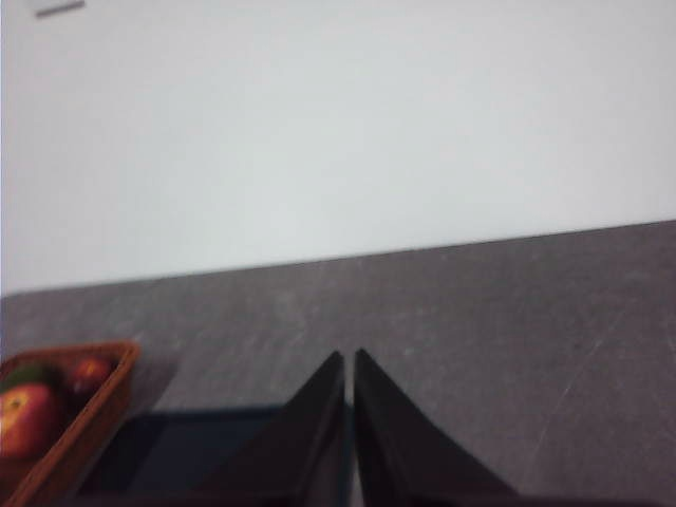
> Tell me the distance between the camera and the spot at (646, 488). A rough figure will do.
37 cm
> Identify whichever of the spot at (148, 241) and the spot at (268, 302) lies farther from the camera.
the spot at (148, 241)
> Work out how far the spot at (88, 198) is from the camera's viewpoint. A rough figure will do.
85 cm
